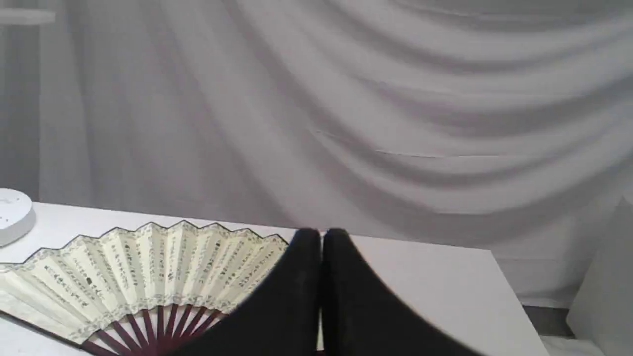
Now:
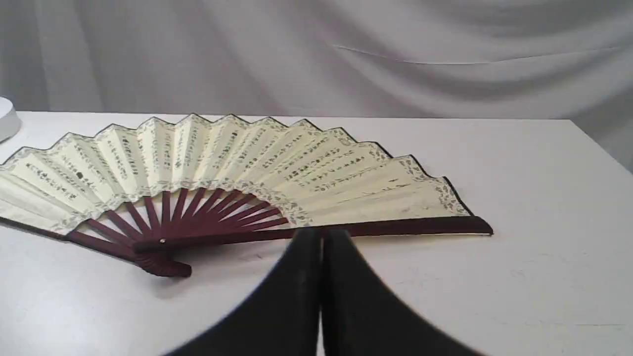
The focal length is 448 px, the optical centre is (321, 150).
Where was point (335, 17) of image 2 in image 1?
[315, 106]
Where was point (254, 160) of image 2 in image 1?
[232, 276]
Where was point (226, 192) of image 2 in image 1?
[209, 310]
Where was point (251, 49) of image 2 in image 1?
[237, 126]
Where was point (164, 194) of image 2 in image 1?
[159, 308]
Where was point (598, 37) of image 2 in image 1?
[541, 145]
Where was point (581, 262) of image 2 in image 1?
out of view
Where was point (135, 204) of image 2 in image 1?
[135, 316]
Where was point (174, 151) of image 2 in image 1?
[167, 260]
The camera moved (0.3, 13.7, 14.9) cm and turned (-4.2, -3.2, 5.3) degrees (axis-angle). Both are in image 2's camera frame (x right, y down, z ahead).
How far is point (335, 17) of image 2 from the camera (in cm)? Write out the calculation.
Match in image 1: (315, 106)
Lens distortion: small
Corrected for the turn = (315, 106) rotated by (4.2, 3.2, -5.3) degrees = (334, 72)
Shift in y = 72 - 17 = 55 px
Pixels from centre = 72 - 150 = -78 px
Depth = (focal length * move down - pixels from centre * move ahead) / shift = (448 * 13.7 - (-78) * 14.9) / 55 = (6137.6 - (-1162.2)) / 55 = 7299.8 / 55 = 132.7 cm
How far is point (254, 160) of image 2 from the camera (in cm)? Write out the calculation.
Match in image 1: (232, 276)
Lens distortion: small
Corrected for the turn = (232, 276) rotated by (4.2, 3.2, -5.3) degrees = (269, 247)
Shift in y = 247 - 160 = 87 px
Pixels from centre = 247 - 150 = 97 px
Depth = (focal length * move down - pixels from centre * move ahead) / shift = (448 * 13.7 - 97 * 14.9) / 87 = (6137.6 - 1445.3) / 87 = 4692.3 / 87 = 53.9 cm
